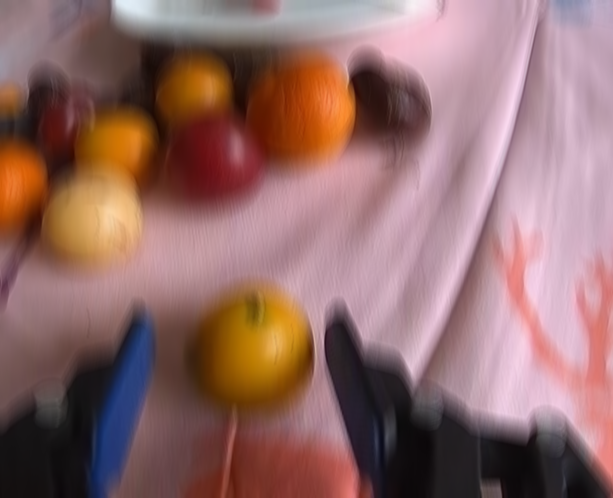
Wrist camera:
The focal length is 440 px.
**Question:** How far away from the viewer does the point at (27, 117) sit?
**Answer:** 20.5 cm

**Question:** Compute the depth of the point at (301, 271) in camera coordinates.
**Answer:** 15.7 cm

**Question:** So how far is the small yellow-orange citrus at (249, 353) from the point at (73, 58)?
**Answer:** 31.2 cm

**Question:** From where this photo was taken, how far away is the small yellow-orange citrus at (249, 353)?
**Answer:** 10.7 cm

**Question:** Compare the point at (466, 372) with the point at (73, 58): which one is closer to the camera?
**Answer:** the point at (466, 372)

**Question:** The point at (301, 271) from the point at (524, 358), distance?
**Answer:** 8.4 cm

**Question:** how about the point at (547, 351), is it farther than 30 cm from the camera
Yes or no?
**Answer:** no

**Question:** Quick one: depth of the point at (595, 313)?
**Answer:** 13.0 cm

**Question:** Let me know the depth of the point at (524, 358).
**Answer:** 12.6 cm

